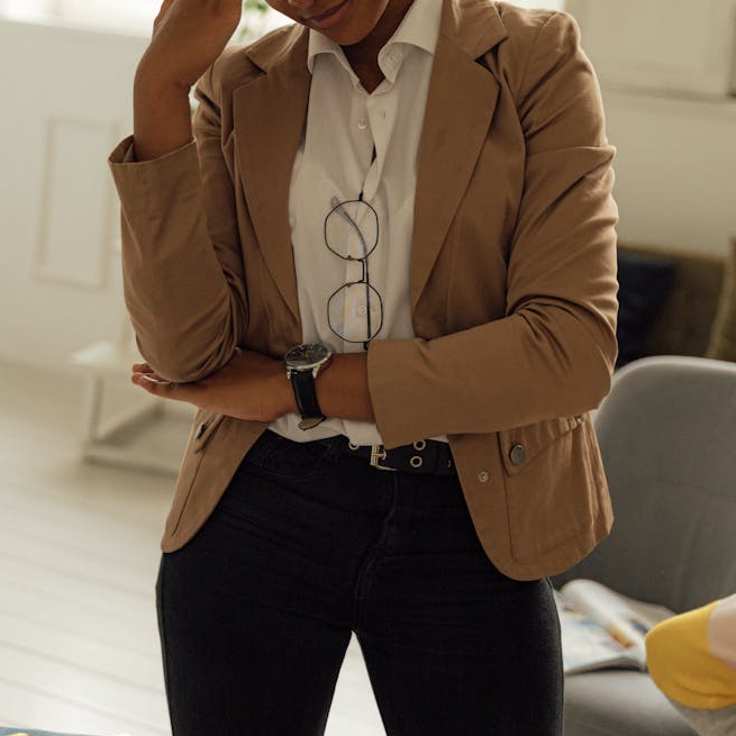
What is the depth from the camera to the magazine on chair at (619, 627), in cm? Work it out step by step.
Opposite edges: (558, 615), (670, 615)
Real size parallel to the image plane ≈ 16.2 cm
Size in the image = 670 - 558 = 112 px
Focal length ≈ 1270 px
Depth = focal length * real size / size in the image = 1270 * 16.2 / 112 = 183.7 cm
